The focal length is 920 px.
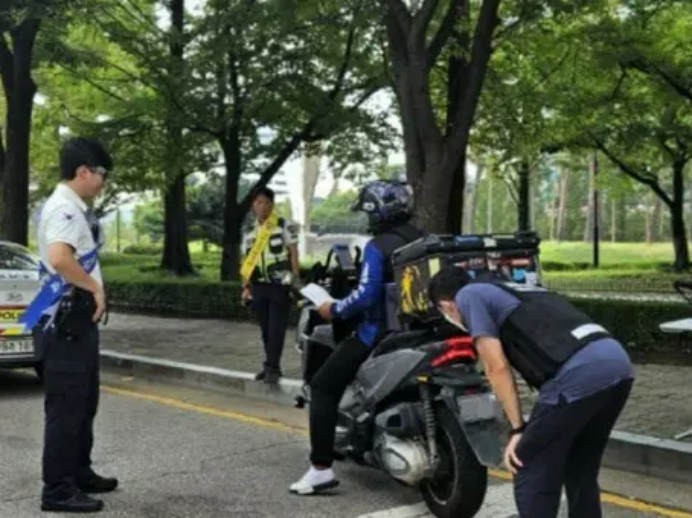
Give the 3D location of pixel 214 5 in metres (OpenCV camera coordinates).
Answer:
(-2.39, -4.59, 16.91)

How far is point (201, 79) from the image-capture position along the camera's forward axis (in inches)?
642

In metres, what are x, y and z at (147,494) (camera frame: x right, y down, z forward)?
(-1.15, 1.36, 5.27)

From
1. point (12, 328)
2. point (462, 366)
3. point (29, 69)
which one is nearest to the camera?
point (462, 366)

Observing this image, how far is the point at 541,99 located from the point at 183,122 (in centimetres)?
698

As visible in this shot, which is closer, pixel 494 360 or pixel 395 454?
pixel 494 360

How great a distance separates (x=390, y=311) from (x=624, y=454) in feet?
6.60

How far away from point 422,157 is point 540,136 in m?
11.6

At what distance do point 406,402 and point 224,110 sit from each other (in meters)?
12.9

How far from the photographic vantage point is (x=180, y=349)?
11.4 meters

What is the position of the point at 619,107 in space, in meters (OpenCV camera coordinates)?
(5.23, -2.90, 17.59)

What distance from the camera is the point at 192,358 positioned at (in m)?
10.5

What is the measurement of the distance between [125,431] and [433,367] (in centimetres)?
331

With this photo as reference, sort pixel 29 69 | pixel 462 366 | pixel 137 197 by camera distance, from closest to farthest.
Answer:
1. pixel 462 366
2. pixel 29 69
3. pixel 137 197

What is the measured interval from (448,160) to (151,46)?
891cm

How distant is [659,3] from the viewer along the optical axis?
13.9m

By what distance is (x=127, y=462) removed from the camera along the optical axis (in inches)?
238

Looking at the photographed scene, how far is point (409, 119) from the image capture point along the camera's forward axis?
9505 mm

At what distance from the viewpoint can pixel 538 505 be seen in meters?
3.58

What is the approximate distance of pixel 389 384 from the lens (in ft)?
15.8

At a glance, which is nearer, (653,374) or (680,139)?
(653,374)

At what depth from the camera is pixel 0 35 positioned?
12.4 m

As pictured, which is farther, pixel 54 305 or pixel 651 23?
pixel 651 23
